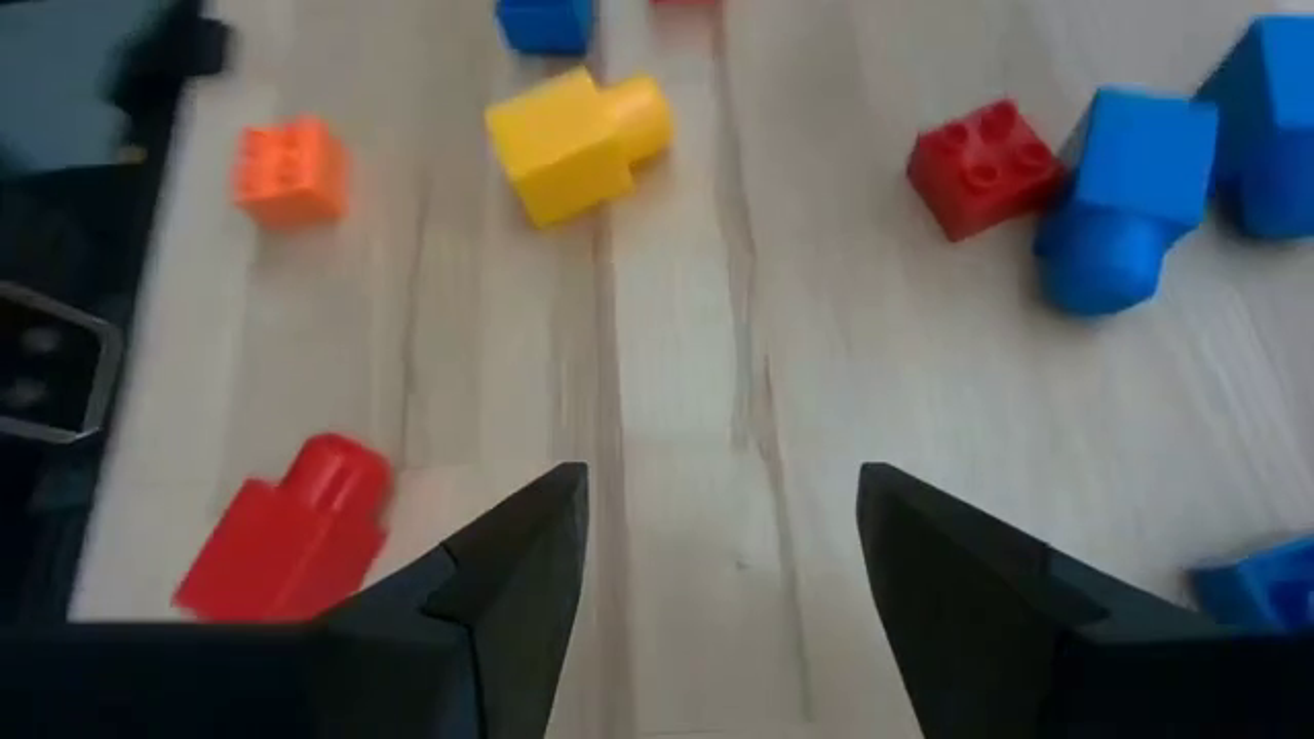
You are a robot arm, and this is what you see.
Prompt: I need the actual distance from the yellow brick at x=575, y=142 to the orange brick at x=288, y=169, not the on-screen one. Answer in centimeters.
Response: They're about 11.0 cm apart.

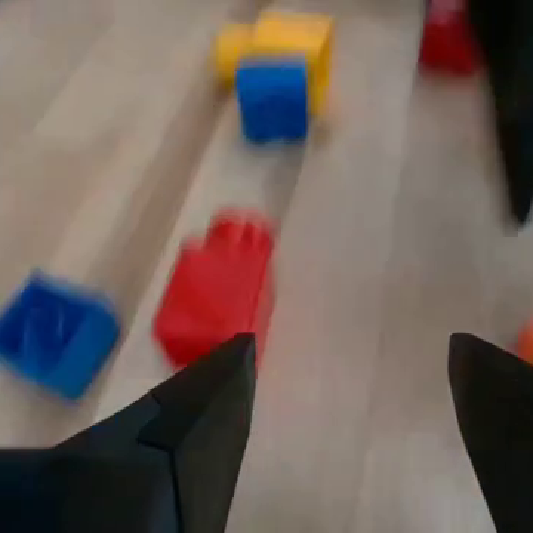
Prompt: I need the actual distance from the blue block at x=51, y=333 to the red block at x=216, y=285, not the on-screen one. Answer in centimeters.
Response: They're about 6.0 cm apart.

